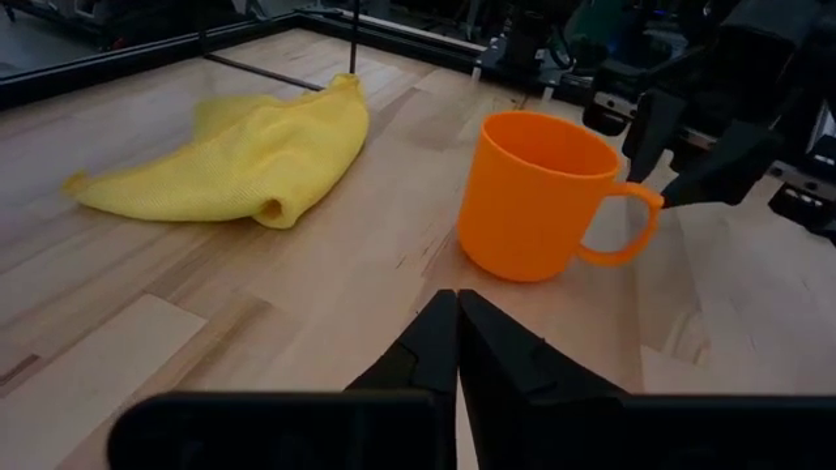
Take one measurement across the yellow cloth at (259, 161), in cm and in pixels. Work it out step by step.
True size ~ 21.3 cm
Edge pixels: (74, 198), (361, 141)
Size in pixels = sqrt((361 - 74)**2 + (198 - 141)**2) = 293 px
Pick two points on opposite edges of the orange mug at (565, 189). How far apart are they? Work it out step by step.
True size ~ 10.5 cm
Edge pixels: (542, 280), (582, 127)
Size in pixels = sqrt((582 - 542)**2 + (280 - 127)**2) = 158 px
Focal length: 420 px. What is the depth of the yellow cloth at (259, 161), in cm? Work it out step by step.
Distance = focal length * true size / size in pixels = 420 * 21.3 / 293 = 30.5 cm
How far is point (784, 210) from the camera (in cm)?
29.0
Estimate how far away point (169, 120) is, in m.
0.388
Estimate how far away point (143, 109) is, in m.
0.398
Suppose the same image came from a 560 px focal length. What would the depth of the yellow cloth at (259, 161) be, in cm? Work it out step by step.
Distance = focal length * true size / size in pixels = 560 * 21.3 / 293 = 40.7 cm
